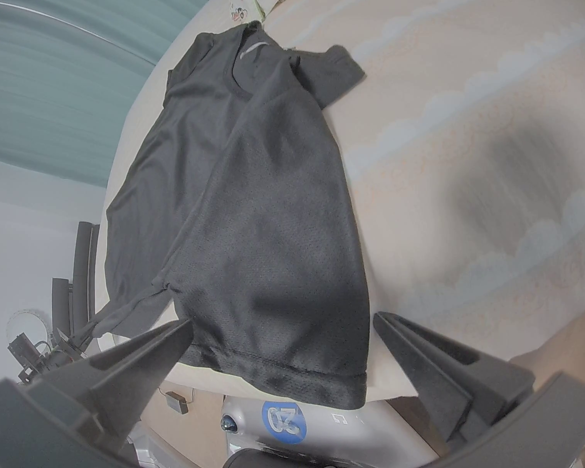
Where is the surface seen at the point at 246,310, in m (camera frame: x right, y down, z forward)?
(-0.028, 0.047, 0.116)

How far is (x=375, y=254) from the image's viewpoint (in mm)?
90

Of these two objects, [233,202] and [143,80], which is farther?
[143,80]

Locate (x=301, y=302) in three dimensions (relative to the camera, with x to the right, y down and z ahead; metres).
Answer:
(0.005, 0.036, 0.103)

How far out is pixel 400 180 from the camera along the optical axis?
0.087m

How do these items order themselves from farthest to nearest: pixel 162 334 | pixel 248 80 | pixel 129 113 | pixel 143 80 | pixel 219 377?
pixel 143 80 > pixel 129 113 > pixel 248 80 > pixel 219 377 > pixel 162 334

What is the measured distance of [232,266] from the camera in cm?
12.4

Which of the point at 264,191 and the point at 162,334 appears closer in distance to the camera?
the point at 162,334

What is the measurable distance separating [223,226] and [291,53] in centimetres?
15.4

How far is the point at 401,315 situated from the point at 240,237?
0.098 meters

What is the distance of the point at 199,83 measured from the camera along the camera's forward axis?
22.8 cm

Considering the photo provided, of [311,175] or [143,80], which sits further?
[143,80]

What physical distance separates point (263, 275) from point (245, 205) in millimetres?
44

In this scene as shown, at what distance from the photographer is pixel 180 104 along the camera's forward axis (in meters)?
0.250

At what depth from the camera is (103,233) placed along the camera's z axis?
574mm

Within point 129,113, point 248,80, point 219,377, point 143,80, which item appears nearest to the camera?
point 219,377

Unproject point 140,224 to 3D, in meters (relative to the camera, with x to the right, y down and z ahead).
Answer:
(-0.239, -0.013, 0.263)

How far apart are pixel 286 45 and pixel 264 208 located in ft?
0.560

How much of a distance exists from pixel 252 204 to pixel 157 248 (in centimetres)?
16.5

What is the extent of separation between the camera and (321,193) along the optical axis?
10.5 centimetres

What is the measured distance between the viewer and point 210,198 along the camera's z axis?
133 mm

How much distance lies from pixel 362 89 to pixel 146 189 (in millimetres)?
326

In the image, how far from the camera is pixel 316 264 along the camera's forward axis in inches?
4.02
